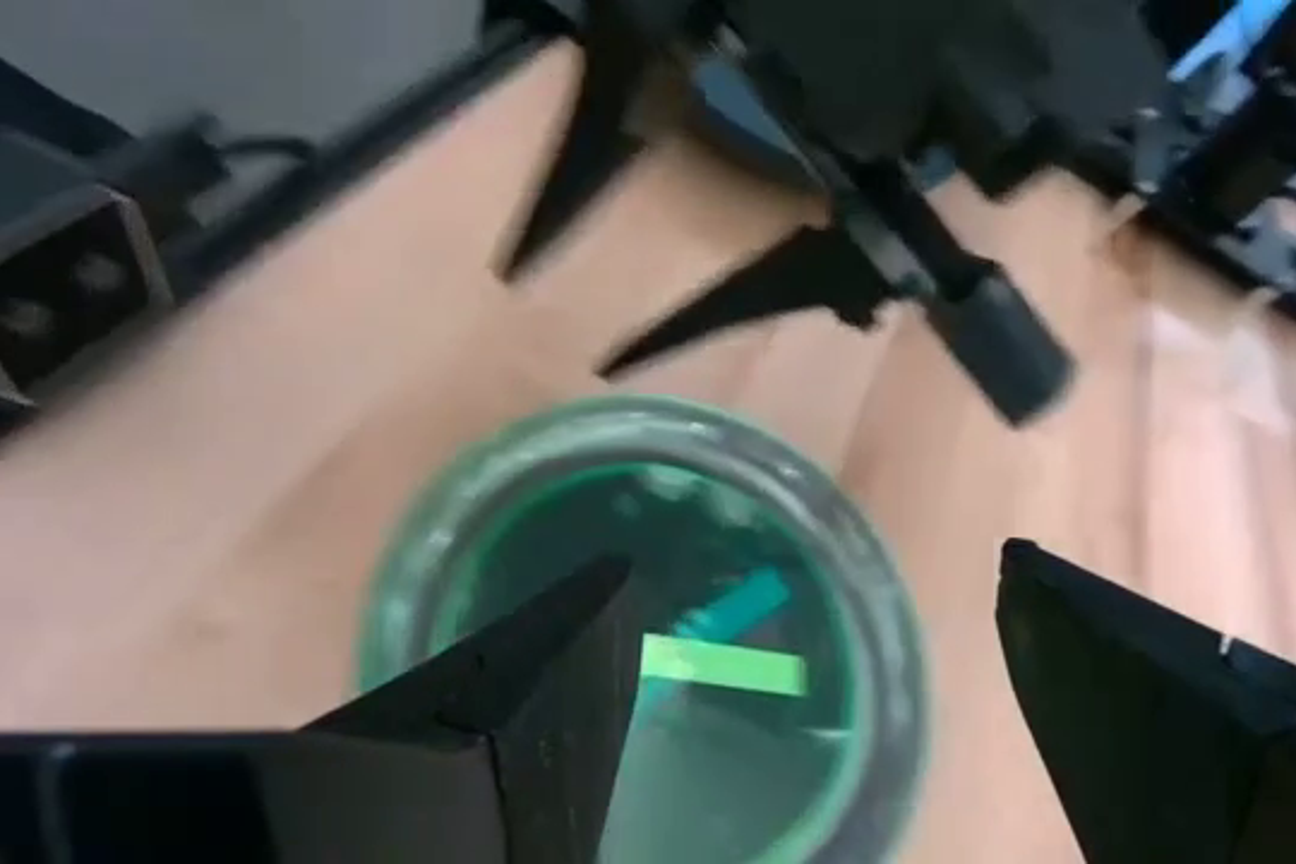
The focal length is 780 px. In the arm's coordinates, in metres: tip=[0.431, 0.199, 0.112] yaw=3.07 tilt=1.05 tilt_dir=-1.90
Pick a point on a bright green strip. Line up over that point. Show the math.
Bright green strip: pixel (692, 661)
Where the gripper would land: (615, 758)
Gap right in the picture ≈ 0.018 m
Gap up in the picture ≈ 0.027 m
Picture right, in the arm's axes = (cos(yaw), sin(yaw)) = (cos(3.07), sin(3.07)) = (-0.997, 0.072)
Picture up, in the arm's axes = (-sin(yaw), cos(yaw)) = (-0.072, -0.997)
Move = gap right · picture right + gap up · picture up = 0.018 · (-0.997, 0.072) + 0.027 · (-0.072, -0.997) = (-0.020, -0.026) m
Goal = tip + move = (0.431, 0.199) + (-0.020, -0.026) = (0.411, 0.173) m
Distance to move = √((-0.020)² + (-0.026)²) = 0.033 m
Lined up already (within 0.02 m)? 0.033 ≥ 0.02, so no
